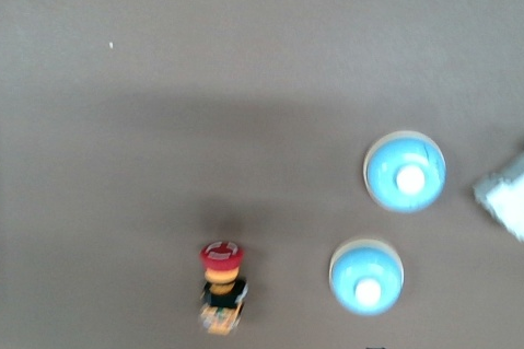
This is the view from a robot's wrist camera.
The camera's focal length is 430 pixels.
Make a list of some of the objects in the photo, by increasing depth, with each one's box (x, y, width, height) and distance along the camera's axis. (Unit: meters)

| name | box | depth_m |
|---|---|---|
| blue plastic object | [364, 131, 82, 81] | 0.315 |
| blue plastic object | [329, 240, 75, 75] | 0.342 |
| toy figurine | [200, 242, 48, 93] | 0.377 |

